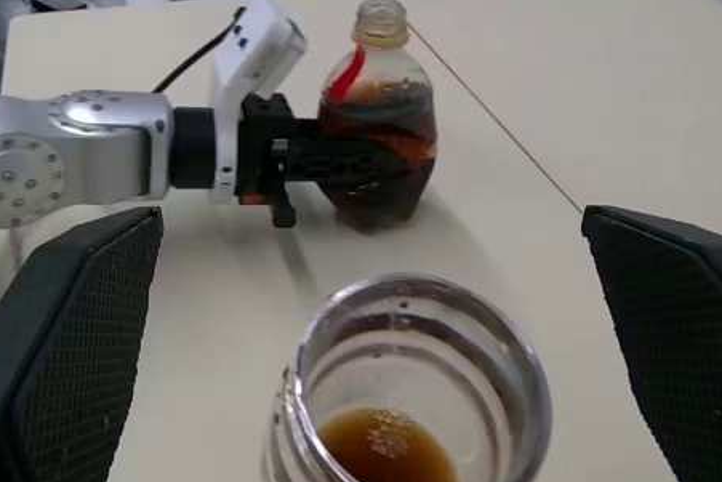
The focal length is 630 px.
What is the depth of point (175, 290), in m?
0.370
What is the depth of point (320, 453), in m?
0.148
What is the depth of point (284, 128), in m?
0.362
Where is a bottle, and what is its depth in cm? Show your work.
Pixel: (375, 98)
Edges: (318, 118), (432, 110)
Span in pixels = sqrt((432 - 318)^2 + (118 - 110)^2) = 114 px
Actual span: about 6.8 cm
Depth = focal length * actual span / span in pixels = 630 * 6.8 / 114 = 37.6 cm
